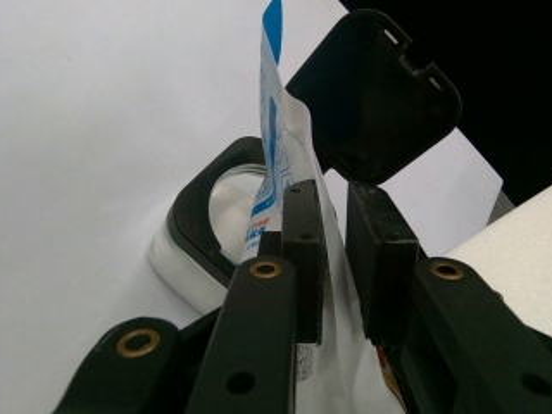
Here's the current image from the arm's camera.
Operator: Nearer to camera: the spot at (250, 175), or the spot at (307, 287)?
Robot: The spot at (307, 287)
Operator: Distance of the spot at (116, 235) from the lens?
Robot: 23.3 centimeters
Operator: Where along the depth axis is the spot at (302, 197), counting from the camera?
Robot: 9.9 centimeters
